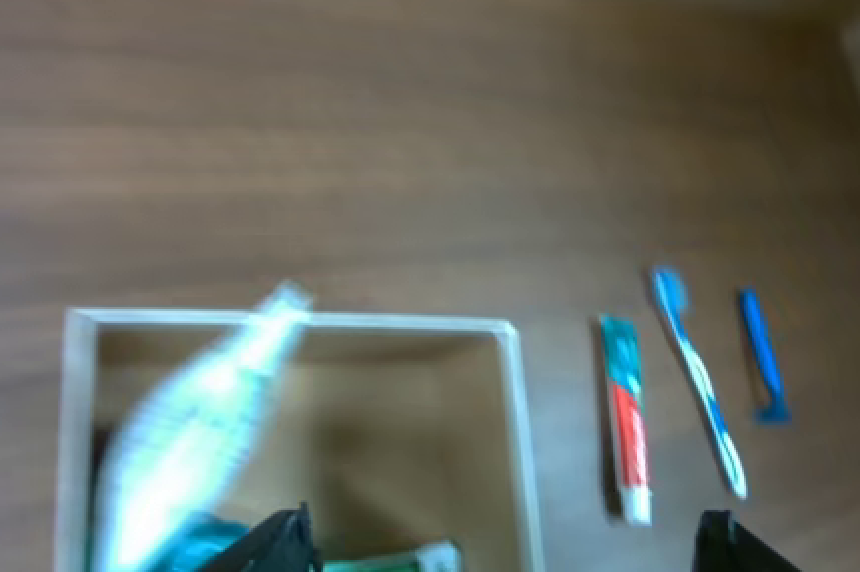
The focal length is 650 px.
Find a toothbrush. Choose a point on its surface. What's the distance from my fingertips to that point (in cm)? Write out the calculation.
Where the fingertips would meet: pixel (499, 543), depth ≈ 9.5 cm
Toothbrush: pixel (667, 280), depth ≈ 51.3 cm
Ahead = object depth - fingertip depth = 51.3 - 9.5 = 41.8 cm
Right of the fingertips ≈ 12.8 cm
Down from the fingertips ≈ -6.1 cm
Total distance = sqrt(ahead^2 + right^2 + down^2) = sqrt(41.8^2 + 12.8^2 + (-6.1)^2) = 44.1 cm
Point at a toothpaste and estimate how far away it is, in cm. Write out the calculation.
Position in the image: (621, 363)
Edges: (618, 320), (635, 524)
Size in the image = sqrt((635 - 618)^2 + (524 - 320)^2) = 205 px
Physical size ≈ 14.4 cm
Distance = focal length * physical size / size in the image = 650 * 14.4 / 205 = 45.7 cm
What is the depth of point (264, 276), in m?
0.369
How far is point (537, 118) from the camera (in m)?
0.499
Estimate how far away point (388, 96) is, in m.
0.438
